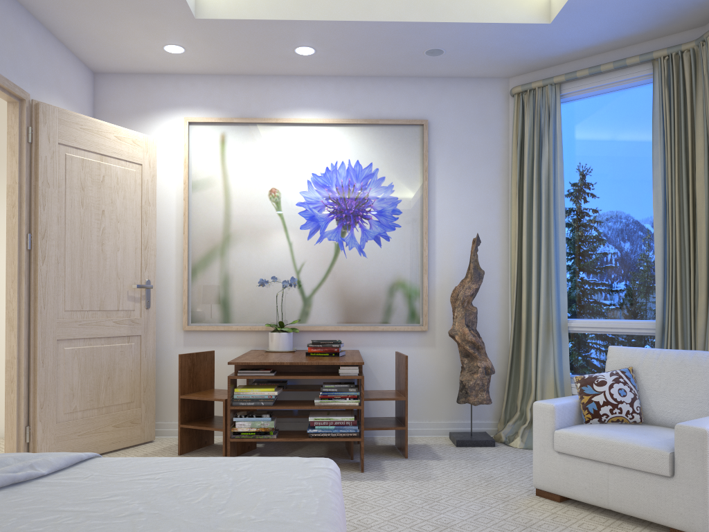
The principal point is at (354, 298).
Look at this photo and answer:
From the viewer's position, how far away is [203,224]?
166 inches

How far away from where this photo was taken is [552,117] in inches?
158

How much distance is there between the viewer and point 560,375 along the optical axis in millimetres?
3956

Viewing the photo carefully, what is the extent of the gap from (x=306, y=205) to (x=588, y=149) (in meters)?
1.90

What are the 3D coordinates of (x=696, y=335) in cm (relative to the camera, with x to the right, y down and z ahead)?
(191, 21, 343)

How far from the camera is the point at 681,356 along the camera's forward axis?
2845 millimetres

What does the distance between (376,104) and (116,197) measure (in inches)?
72.4

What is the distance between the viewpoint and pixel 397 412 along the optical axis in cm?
389

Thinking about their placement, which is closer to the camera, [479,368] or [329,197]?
[479,368]

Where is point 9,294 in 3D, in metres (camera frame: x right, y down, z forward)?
(-1.84, -0.03, 3.27)

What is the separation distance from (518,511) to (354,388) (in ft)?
3.53

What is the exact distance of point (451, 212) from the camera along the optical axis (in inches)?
168

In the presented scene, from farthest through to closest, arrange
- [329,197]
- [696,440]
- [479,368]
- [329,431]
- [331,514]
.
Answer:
1. [329,197]
2. [479,368]
3. [329,431]
4. [696,440]
5. [331,514]

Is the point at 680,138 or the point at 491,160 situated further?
the point at 491,160

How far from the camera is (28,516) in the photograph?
1.12m

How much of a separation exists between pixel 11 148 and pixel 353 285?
2183 mm

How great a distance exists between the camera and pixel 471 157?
428cm

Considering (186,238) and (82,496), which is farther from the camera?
(186,238)

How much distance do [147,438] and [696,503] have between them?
3137mm

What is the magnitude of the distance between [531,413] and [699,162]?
1.80m

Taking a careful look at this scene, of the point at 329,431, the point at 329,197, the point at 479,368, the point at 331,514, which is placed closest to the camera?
the point at 331,514

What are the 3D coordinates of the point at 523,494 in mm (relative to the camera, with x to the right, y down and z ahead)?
(814, 943, 2962)

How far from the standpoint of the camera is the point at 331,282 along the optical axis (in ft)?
13.9
